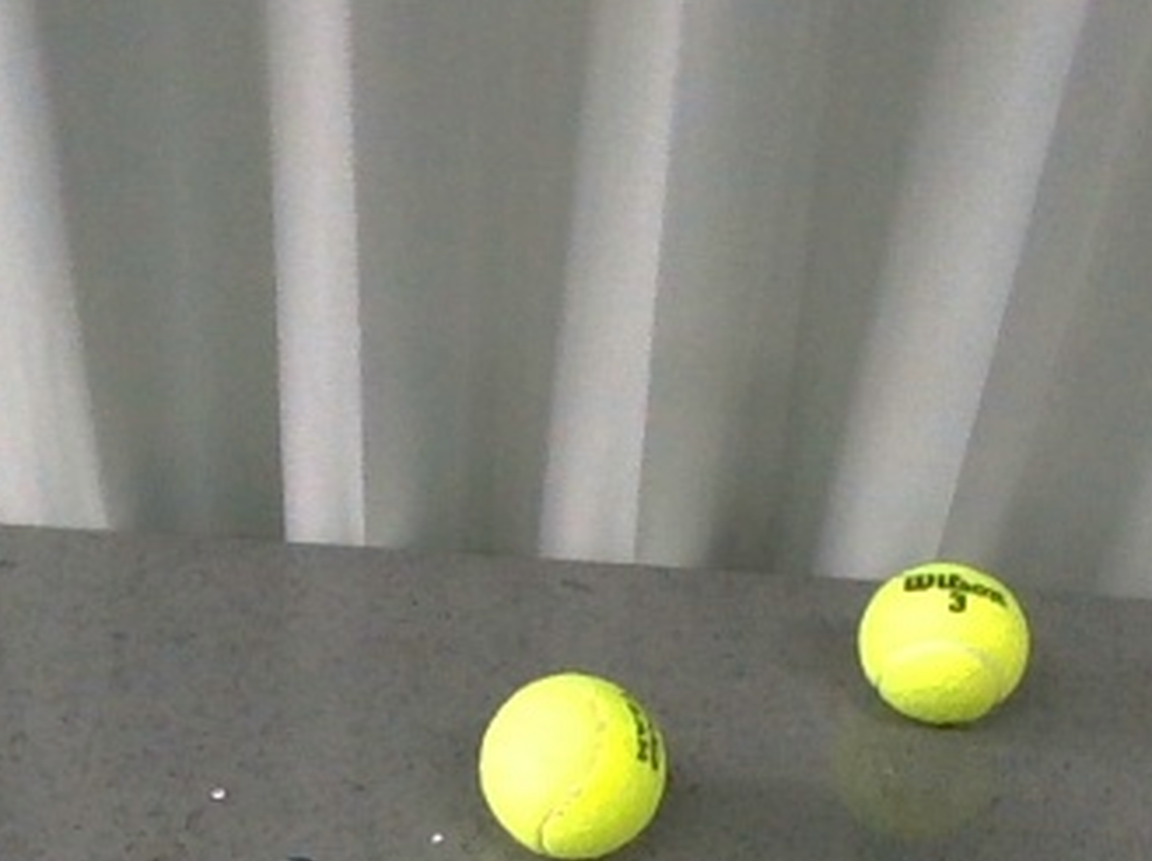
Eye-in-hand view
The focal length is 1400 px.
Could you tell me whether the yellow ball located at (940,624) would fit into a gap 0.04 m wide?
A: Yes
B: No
B
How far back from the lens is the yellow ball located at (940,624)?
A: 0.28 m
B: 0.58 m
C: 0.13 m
B
